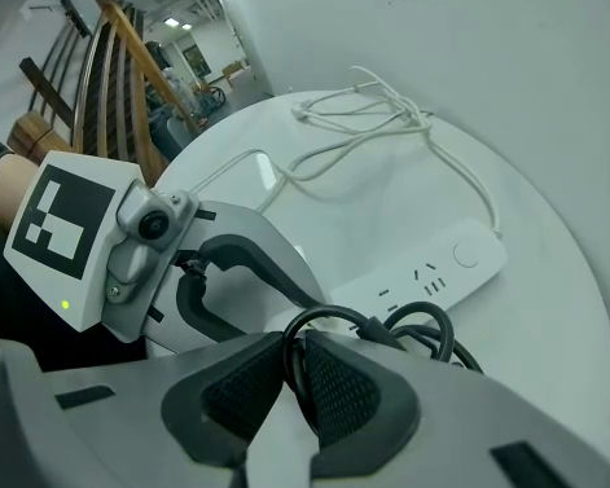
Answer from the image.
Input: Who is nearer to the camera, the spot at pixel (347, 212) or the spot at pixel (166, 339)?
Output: the spot at pixel (166, 339)
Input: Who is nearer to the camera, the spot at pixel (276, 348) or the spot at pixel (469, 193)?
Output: the spot at pixel (276, 348)
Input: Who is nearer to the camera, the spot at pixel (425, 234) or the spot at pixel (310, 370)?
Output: the spot at pixel (310, 370)
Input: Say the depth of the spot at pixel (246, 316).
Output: ~18.4 centimetres
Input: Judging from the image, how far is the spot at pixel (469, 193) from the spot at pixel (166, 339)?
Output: ~30.6 centimetres
